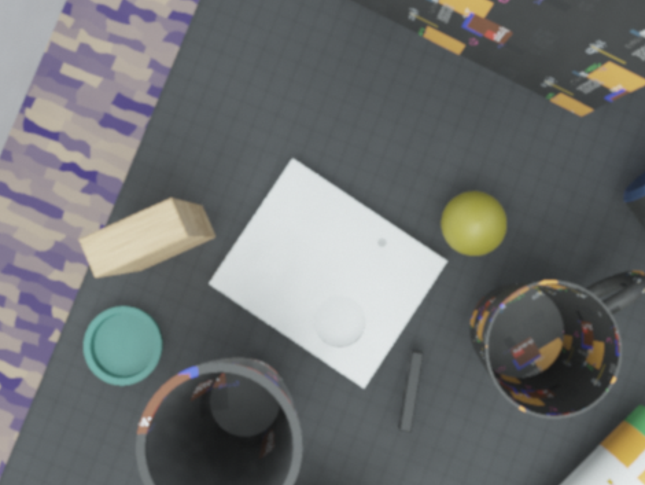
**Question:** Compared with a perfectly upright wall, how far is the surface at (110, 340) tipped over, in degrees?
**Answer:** 90°

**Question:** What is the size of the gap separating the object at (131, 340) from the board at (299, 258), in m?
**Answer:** 0.04 meters

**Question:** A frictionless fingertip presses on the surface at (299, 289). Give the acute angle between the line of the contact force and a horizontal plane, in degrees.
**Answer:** 90°

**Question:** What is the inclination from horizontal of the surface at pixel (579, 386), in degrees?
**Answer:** 86°

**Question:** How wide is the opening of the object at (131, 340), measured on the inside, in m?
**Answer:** 0.04 meters

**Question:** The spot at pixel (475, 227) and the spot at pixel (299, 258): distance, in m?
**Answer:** 0.12 meters

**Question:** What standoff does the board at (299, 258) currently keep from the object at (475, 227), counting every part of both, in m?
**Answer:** 0.01 meters

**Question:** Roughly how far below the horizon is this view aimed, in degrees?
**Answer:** 89°

